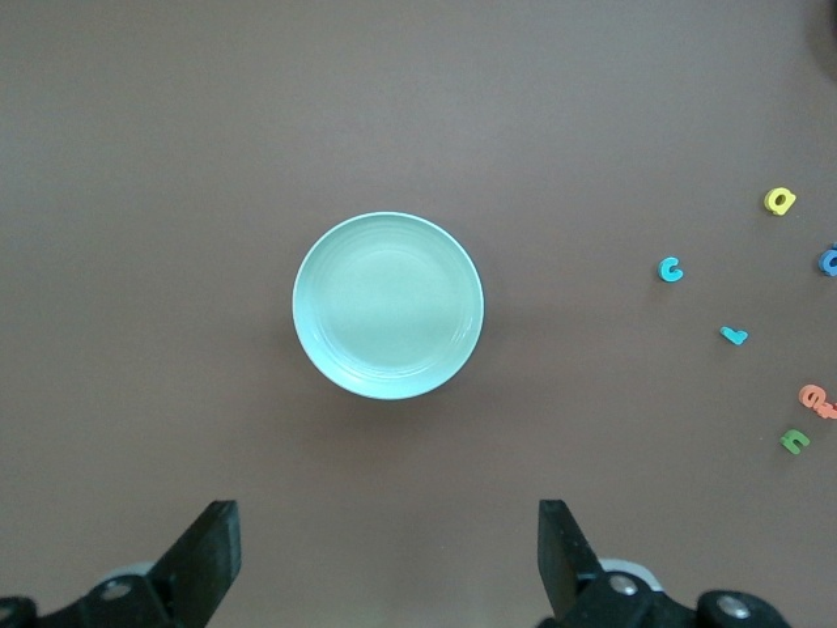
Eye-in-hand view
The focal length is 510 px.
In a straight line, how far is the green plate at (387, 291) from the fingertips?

388 mm

